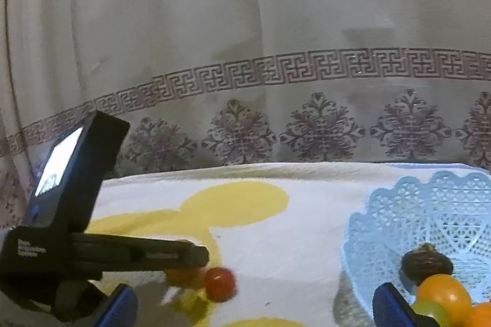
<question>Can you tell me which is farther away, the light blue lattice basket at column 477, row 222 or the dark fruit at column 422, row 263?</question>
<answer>The light blue lattice basket.</answer>
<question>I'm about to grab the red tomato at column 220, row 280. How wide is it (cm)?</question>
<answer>2.5 centimeters.</answer>
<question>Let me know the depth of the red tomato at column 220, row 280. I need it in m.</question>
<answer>0.230 meters.</answer>
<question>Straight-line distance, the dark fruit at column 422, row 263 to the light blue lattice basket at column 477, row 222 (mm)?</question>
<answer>98 millimeters.</answer>
